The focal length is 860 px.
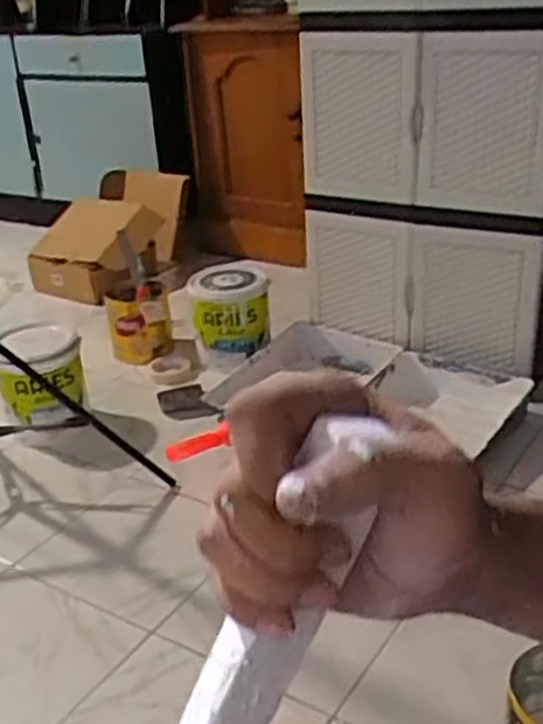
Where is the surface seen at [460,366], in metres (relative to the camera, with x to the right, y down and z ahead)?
(0.397, 0.011, 1.842)

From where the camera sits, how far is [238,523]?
0.298 metres

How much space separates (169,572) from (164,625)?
0.133 m

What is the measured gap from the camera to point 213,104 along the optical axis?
2.438 metres

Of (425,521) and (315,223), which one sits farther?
(315,223)

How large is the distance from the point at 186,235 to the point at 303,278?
75.4cm

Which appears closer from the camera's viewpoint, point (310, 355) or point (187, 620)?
point (187, 620)

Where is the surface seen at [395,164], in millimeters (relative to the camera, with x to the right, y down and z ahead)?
(245, -392, 1770)

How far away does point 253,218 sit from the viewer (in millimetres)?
2596

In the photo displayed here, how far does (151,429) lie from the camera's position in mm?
1754

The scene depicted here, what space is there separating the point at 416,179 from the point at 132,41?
1.323 m

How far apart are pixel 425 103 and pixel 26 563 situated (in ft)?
3.733

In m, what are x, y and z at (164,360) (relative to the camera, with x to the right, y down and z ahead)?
(-0.252, -0.003, 2.009)

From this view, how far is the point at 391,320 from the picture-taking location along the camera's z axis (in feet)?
6.338

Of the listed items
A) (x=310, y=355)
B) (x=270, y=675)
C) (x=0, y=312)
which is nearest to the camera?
(x=270, y=675)

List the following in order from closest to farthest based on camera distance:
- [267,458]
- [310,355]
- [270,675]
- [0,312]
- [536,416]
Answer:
[267,458] → [270,675] → [536,416] → [310,355] → [0,312]

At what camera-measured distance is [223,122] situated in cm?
246.2

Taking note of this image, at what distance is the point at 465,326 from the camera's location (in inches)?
73.13

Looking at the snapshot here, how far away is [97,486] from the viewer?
1.595m

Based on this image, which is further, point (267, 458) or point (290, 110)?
point (290, 110)

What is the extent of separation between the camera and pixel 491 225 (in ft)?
5.671

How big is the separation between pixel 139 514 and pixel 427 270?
79.2cm

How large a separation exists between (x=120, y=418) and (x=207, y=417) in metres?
0.179
